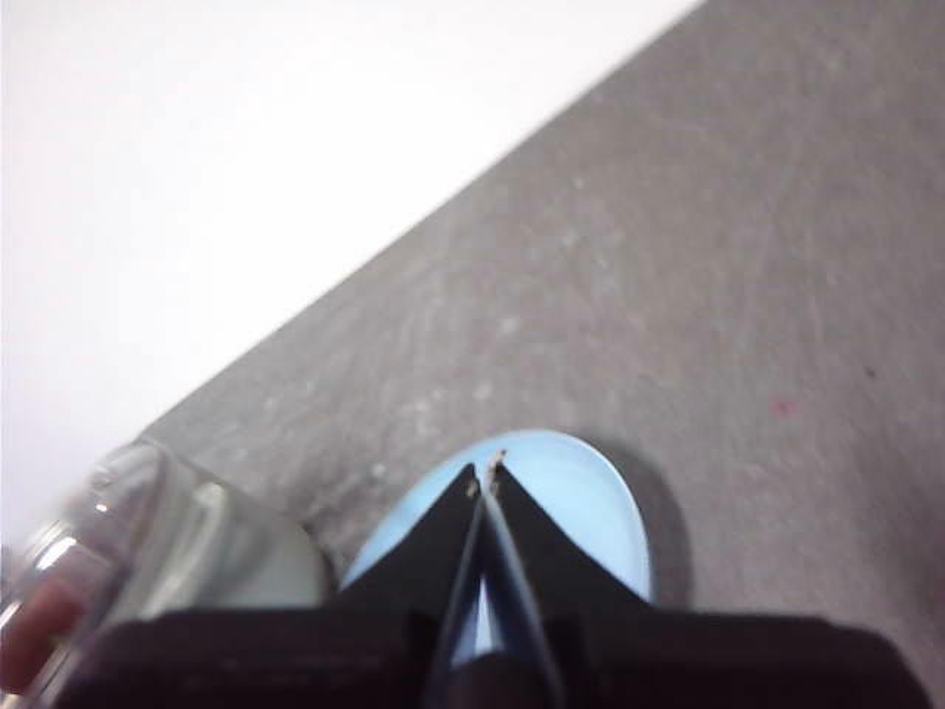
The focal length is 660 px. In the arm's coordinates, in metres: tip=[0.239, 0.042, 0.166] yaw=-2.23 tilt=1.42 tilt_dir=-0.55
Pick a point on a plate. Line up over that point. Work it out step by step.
Plate: at (591, 504)
Spot straight below the gripper: below the picture
Gap right in the picture ≈ -0.042 m
Gap up in the picture ≈ 0.136 m
Picture right, in the arm's axes = (cos(yaw), sin(yaw)) = (cos(-2.23), sin(-2.23)) = (-0.612, -0.790)
Picture up, in the arm's axes = (-sin(yaw), cos(yaw)) = (0.790, -0.612)
Move = gap right × picture right + gap up × picture up = -0.042 × (-0.612, -0.790) + 0.136 × (0.790, -0.612) = (0.133, -0.050) m
Target = tip + move = (0.239, 0.042) + (0.133, -0.050) = (0.372, -0.008) m
Distance to move = √(0.133² + (-0.050)²) = 0.142 m
Lined up before the move (within 0.02 m)? 0.142 ≥ 0.02, so no
